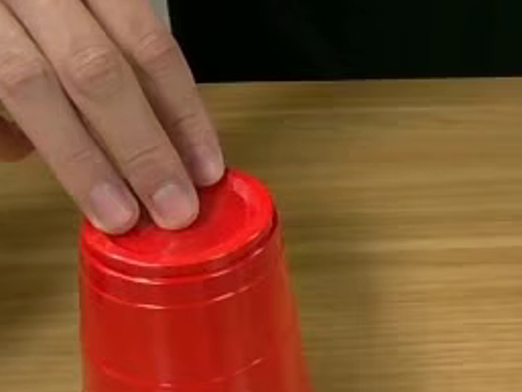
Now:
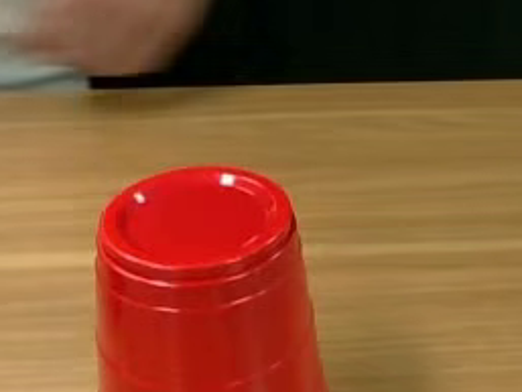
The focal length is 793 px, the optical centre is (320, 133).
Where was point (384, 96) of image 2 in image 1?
[384, 93]
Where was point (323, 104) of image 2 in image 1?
[323, 101]
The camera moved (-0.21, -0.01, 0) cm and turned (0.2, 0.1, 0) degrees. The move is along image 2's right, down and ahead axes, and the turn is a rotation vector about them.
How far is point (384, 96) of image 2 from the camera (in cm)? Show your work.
In image 1: (384, 93)
Lens distortion: small
Corrected for the turn = (384, 93) rotated by (-0.2, -0.1, 0) degrees = (383, 96)
Parallax in x = 383 - 384 = -1 px, too small to triangulate
Estimated depth ≈ 61.9 cm
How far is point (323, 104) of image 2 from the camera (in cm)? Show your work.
In image 1: (323, 101)
Lens distortion: small
Corrected for the turn = (323, 101) rotated by (-0.2, -0.1, 0) degrees = (322, 104)
Parallax in x = 322 - 323 = -1 px, too small to triangulate
Estimated depth ≈ 60.4 cm
